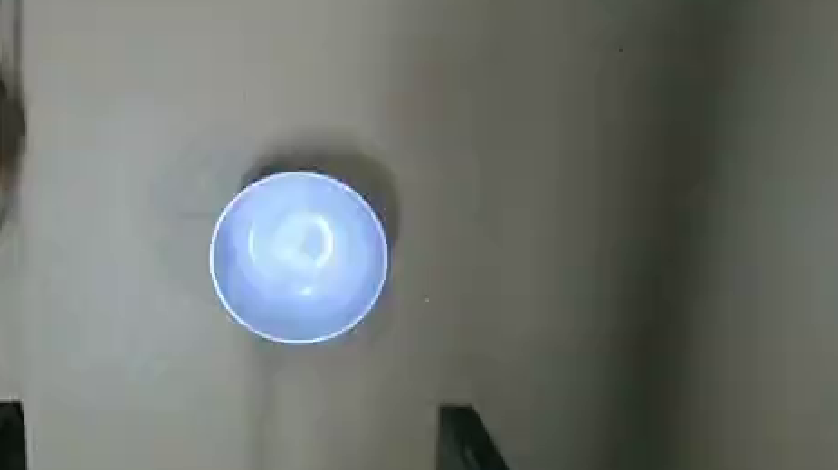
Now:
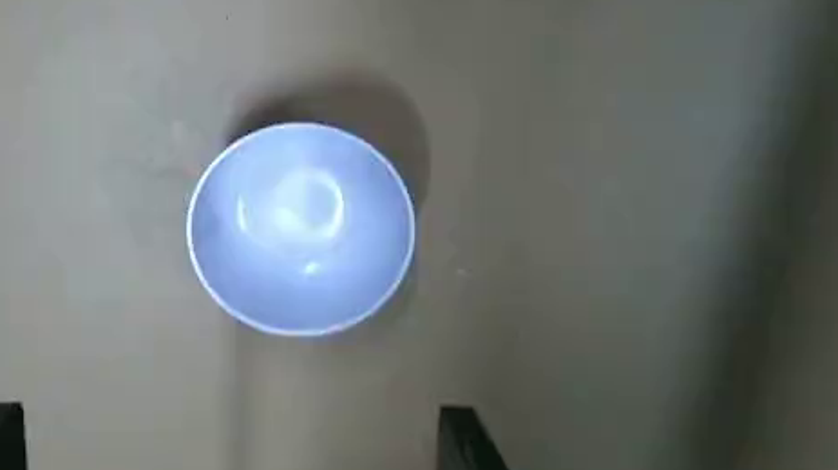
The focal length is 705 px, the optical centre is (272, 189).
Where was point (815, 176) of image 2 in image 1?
[704, 223]
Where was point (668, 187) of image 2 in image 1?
[590, 231]
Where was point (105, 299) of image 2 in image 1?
[138, 319]
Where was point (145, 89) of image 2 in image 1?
[179, 148]
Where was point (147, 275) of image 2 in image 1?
[173, 300]
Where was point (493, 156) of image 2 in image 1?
[450, 204]
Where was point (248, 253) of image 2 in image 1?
[257, 280]
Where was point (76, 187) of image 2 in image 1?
[120, 225]
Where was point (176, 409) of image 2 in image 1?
[192, 418]
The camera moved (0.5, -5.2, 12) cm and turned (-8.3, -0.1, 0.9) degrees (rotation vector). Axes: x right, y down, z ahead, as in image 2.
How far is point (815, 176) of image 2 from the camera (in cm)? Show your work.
Same point in image 1: (704, 223)
Lens distortion: small
With the camera's turn undone = (704, 223) rotated by (8.3, 0.1, -0.9) degrees = (707, 114)
Disparity in x = 707 - 815 = -108 px
Pixels from centre = 707 - 272 = 435 px
Depth = (focal length * move right - pixels from centre * move ahead) / disparity = (705 * 0.5 - 435 * 12) / (-108) = (352.5 - 5220) / (-108) = -4867.5 / (-108) = 45.1 cm
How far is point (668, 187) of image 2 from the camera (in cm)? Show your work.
Same point in image 1: (590, 231)
Lens distortion: small
With the camera's turn undone = (590, 231) rotated by (8.3, 0.1, -0.9) degrees = (592, 124)
Disparity in x = 592 - 668 = -76 px
Pixels from centre = 592 - 272 = 320 px
Depth = (focal length * move right - pixels from centre * move ahead) / disparity = (705 * 0.5 - 320 * 12) / (-76) = (352.5 - 3840) / (-76) = -3487.5 / (-76) = 45.9 cm
